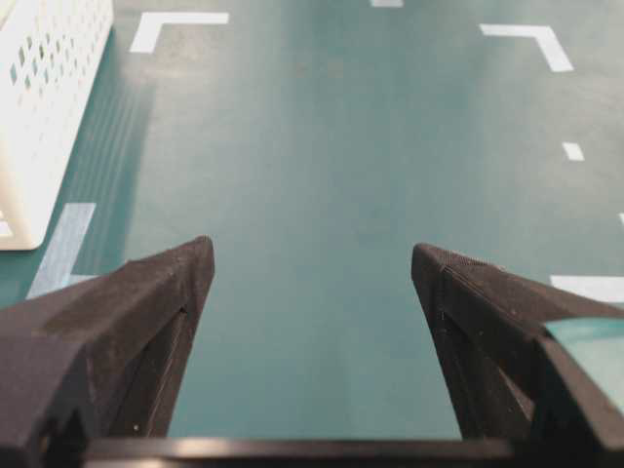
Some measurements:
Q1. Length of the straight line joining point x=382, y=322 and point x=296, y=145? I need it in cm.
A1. I get 15.0 centimetres.

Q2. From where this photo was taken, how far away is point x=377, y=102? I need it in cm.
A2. About 46.0 centimetres from the camera.

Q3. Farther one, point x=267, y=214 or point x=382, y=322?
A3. Point x=267, y=214.

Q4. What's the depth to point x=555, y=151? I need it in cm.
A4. Roughly 43.0 centimetres from the viewpoint.

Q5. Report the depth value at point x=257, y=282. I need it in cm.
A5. Around 33.9 centimetres.

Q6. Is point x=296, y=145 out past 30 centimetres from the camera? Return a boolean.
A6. true

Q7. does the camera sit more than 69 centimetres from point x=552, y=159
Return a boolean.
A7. false

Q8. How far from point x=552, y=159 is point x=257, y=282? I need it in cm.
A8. It comes to 22.7 centimetres.

